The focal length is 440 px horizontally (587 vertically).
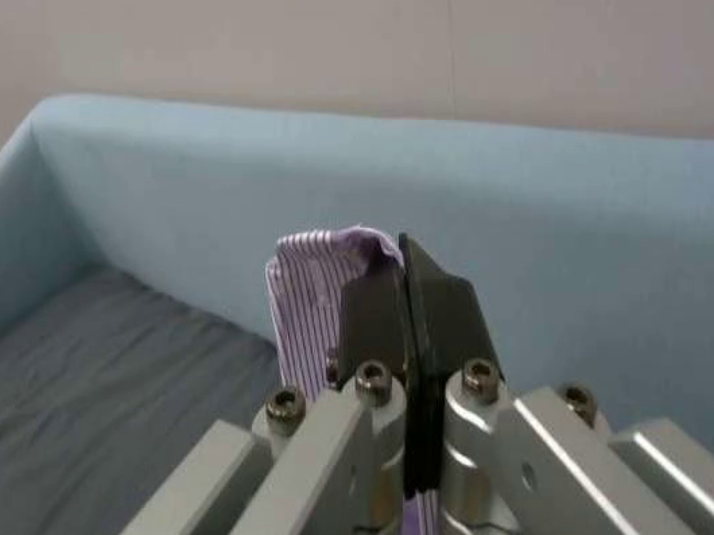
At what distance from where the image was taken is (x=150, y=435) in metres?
0.81

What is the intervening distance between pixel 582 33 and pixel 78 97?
120.9 centimetres

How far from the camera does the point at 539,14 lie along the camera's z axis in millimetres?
563

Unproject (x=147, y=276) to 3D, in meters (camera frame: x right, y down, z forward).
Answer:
(-0.586, 0.020, 1.224)

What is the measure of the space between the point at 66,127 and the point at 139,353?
0.50 meters

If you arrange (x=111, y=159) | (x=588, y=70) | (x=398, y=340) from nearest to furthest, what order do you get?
1. (x=398, y=340)
2. (x=588, y=70)
3. (x=111, y=159)

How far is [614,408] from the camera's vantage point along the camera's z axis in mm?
596

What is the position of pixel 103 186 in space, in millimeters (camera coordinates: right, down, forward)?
(-664, -158, 1142)

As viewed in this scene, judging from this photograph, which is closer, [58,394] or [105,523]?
[105,523]

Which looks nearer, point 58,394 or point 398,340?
point 398,340

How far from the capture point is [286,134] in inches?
30.75

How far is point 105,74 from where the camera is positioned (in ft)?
3.72

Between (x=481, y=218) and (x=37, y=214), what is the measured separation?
1.23 metres

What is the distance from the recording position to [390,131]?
2.269ft

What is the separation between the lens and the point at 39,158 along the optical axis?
121.0 cm

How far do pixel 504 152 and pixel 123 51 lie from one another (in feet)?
3.05

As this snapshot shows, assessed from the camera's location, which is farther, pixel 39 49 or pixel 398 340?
pixel 39 49

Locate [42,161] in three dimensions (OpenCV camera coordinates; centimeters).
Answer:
(-87.9, -22.3, 121.6)

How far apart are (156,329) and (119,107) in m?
0.42

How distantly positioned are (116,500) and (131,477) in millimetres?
35

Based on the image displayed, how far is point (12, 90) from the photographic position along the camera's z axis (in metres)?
1.45

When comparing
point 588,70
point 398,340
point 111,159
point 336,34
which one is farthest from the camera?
point 111,159

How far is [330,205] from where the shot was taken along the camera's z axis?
28.80 inches
